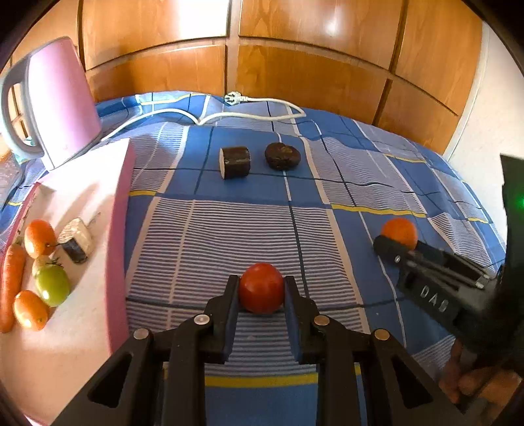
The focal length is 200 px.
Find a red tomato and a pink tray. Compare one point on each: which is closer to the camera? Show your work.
Red tomato: pixel (261, 287), depth ~ 10.6 cm
Pink tray: pixel (95, 209), depth ~ 15.6 cm
Depths: 10.6 < 15.6
Answer: red tomato
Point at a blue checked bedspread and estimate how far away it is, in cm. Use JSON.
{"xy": [229, 236], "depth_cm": 16.0}
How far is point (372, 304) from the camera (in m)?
0.13
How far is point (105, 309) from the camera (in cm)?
7.7
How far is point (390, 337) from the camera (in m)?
0.06
